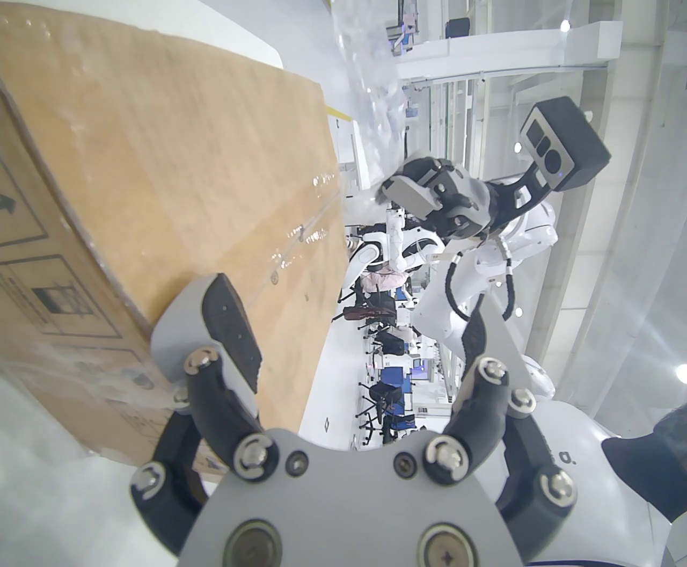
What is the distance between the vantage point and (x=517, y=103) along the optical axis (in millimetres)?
5037

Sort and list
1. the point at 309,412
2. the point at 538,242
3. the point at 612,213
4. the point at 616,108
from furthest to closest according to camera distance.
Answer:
the point at 612,213 > the point at 616,108 > the point at 309,412 > the point at 538,242

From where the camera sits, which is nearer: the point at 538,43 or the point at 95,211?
the point at 95,211

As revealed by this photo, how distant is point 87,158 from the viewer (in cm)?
6.3

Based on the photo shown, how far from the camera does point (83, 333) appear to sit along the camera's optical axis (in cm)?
9.0

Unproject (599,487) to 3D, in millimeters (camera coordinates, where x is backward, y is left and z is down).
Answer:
(-333, -368, 303)

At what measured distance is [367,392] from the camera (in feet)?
14.531

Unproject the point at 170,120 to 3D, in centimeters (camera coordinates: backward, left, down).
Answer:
(-8.9, 6.6, -5.9)

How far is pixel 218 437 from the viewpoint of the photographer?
64 millimetres

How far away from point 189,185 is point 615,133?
225.08 inches

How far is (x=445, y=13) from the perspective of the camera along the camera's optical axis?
437.3 cm

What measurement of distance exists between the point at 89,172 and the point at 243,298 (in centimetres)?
8.0

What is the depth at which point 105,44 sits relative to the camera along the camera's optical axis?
0.064 metres

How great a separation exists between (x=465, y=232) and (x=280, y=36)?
272.8 centimetres

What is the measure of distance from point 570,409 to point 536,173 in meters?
0.498

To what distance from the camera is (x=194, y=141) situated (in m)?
0.101

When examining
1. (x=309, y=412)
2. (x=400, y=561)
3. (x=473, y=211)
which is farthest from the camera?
(x=309, y=412)

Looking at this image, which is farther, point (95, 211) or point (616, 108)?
point (616, 108)

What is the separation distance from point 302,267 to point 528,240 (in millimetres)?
280

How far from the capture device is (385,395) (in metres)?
4.255

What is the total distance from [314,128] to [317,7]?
13.552ft

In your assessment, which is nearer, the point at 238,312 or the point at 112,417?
the point at 238,312

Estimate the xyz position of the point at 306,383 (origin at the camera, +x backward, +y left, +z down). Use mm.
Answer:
(-212, 37, 83)
